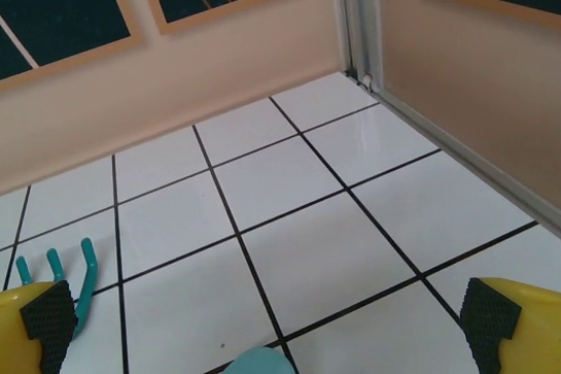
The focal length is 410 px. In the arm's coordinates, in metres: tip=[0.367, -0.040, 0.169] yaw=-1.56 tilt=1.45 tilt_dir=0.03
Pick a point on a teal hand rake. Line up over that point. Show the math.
Teal hand rake: pixel (88, 248)
Spot straight below the gripper: below the image
Gap right in the image ≈ -0.181 m
Gap up in the image ≈ 0.178 m
Image right, in the arm's axes = (cos(yaw), sin(yaw)) = (cos(-1.56), sin(-1.56)) = (0.011, -1.000)
Image up, in the arm's axes = (-sin(yaw), cos(yaw)) = (1.000, 0.011)
Move = gap right × image right + gap up × image up = -0.181 × (0.011, -1.000) + 0.178 × (1.000, 0.011) = (0.176, 0.183) m
Target = tip + move = (0.367, -0.040) + (0.176, 0.183) = (0.543, 0.143) m
Distance to move = √(0.176² + 0.183²) = 0.254 m
Lined up to begin with (within 0.02 m)? 0.254 ≥ 0.02, so no
